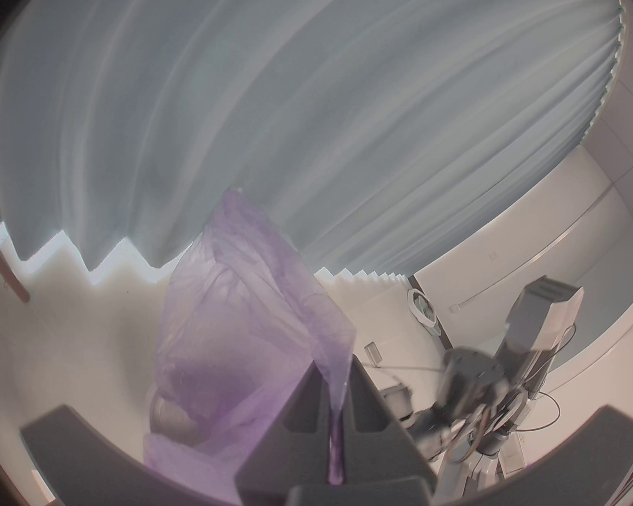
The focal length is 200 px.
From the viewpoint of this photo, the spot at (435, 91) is 13.5 inches away.
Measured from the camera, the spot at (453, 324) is 66.0 inches away.
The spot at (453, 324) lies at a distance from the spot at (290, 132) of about 86.6 inches.
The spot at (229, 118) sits 9.0 inches from the camera.
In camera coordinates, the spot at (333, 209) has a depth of 21.8 inches.
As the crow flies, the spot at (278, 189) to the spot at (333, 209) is 8.1 inches.
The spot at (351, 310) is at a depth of 39.0 inches.
